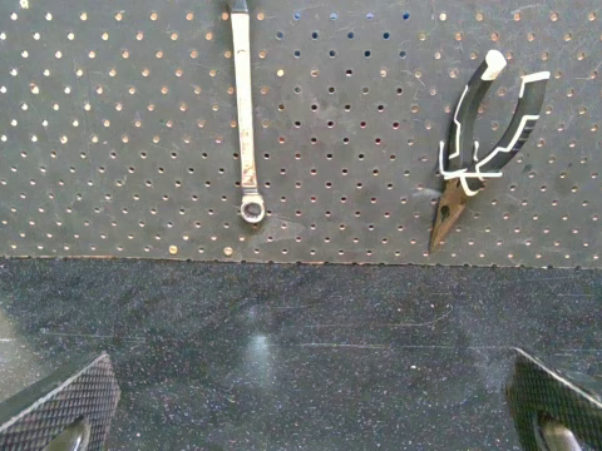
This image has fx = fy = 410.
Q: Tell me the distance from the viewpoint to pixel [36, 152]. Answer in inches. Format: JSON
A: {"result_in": 14}
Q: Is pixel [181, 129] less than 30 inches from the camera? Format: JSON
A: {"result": true}
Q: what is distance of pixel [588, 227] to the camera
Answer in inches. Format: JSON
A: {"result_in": 14}
